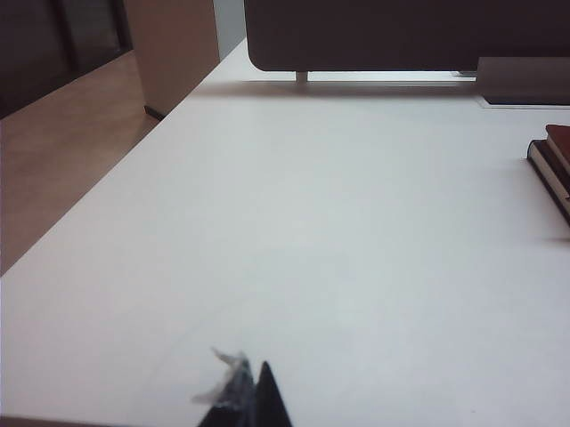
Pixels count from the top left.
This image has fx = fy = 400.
Q1. Guess how far the point at x=208, y=59 is from the lens. In millimeters, please. Leave out the unit.
A1. 2070

Q2. Please report the distance between the lens and the point at x=535, y=325. In millimeters, please. Leave out the unit.
A2. 278

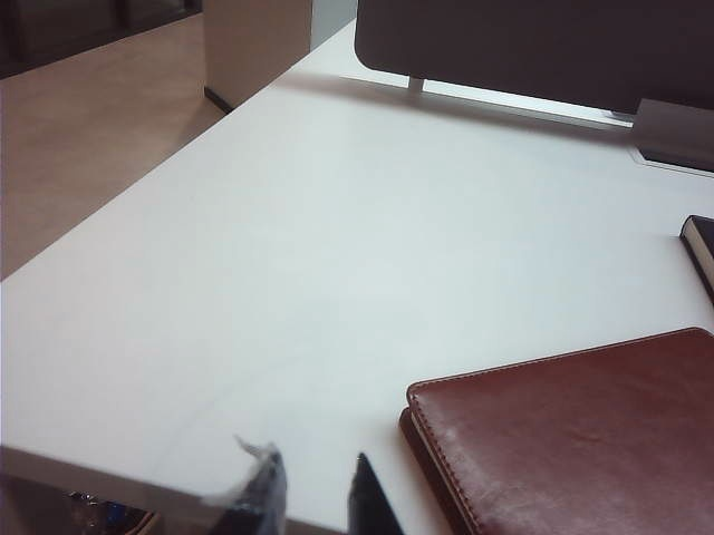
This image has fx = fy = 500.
Q3. Guess how far the point at x=272, y=49 is from the lens. In millimeters, please. Leave out the unit.
A3. 2198

Q4. Please report the distance between the lens and the point at x=136, y=466. In millimeters, please. Leave out the unit.
A4. 234

